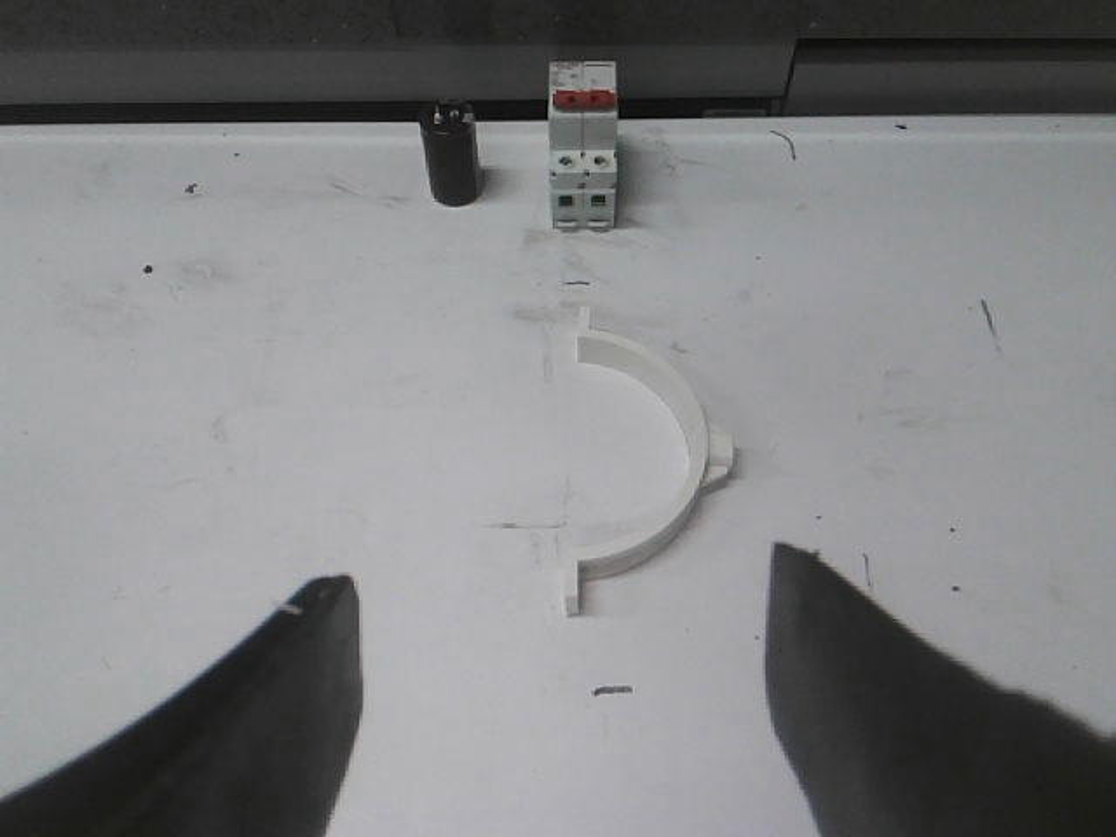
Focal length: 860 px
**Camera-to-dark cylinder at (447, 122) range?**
Somewhere near 0.456 meters.

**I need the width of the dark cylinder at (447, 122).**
That'd be about 0.027 meters.

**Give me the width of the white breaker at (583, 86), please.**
0.035 meters

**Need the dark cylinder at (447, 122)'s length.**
It comes to about 0.056 meters.

